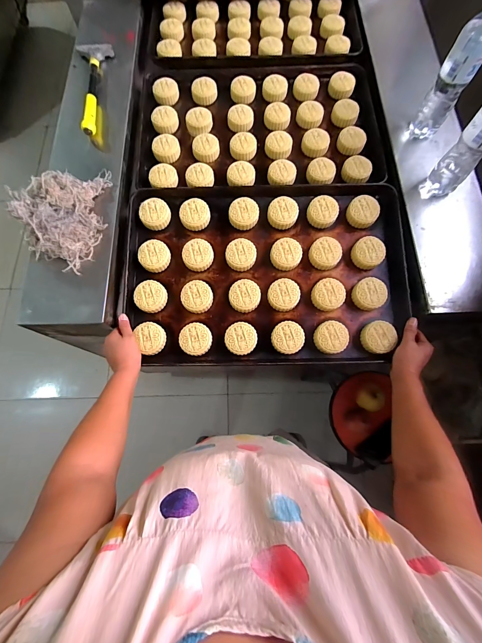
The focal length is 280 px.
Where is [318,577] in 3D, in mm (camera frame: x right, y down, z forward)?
(56, 184, 202)

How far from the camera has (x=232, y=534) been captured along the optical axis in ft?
0.813

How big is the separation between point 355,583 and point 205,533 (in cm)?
11.9

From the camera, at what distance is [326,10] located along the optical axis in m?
0.841

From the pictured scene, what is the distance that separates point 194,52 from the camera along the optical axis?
795mm

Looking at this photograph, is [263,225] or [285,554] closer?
[285,554]

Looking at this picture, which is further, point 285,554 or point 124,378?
point 124,378

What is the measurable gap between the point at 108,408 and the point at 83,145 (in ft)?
2.271

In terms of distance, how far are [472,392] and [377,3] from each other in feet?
3.934

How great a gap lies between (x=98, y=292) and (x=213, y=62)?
0.733m

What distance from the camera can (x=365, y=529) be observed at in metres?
0.239

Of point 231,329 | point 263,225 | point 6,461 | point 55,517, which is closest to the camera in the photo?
point 55,517

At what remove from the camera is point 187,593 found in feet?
0.639

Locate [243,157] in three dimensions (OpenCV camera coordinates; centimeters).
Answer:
(0.7, -40.9, 71.5)

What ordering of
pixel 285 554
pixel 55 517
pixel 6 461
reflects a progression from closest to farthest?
1. pixel 285 554
2. pixel 55 517
3. pixel 6 461

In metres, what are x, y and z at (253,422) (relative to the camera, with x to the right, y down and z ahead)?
(0.057, 0.474, 1.324)

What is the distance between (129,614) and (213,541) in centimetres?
7.4

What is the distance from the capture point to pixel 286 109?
72.8 cm

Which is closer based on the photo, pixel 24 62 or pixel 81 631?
pixel 81 631

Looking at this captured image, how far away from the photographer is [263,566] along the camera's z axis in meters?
0.227

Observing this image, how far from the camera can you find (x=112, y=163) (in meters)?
0.674

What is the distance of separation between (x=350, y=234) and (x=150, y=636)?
0.682m

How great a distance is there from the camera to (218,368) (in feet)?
4.602
